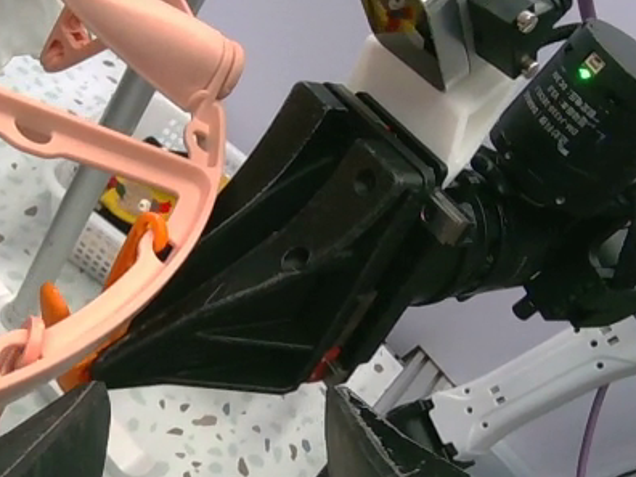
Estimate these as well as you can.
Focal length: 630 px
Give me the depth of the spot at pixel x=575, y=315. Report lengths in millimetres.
approximately 313 mm
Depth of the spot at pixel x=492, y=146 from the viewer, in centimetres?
approximately 27.4 cm
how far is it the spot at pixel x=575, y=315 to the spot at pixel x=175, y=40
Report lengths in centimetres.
approximately 22.7 cm
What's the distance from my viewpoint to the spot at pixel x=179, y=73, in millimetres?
approximately 201 mm
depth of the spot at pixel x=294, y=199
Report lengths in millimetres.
approximately 224 mm
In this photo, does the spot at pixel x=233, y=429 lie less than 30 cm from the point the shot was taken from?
no
